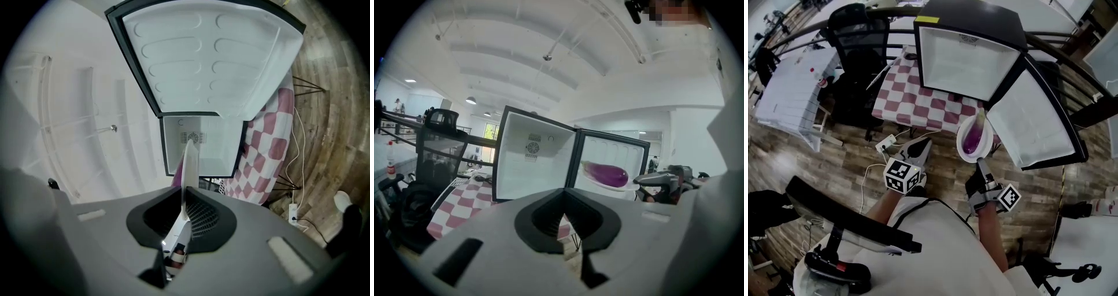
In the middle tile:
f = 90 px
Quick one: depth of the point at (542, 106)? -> 4916 millimeters
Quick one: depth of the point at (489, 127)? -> 4343 millimeters
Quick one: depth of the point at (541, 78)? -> 2855 millimeters
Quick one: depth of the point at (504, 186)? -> 456 millimeters
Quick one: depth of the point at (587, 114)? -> 2690 millimeters
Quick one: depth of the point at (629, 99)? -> 1554 millimeters
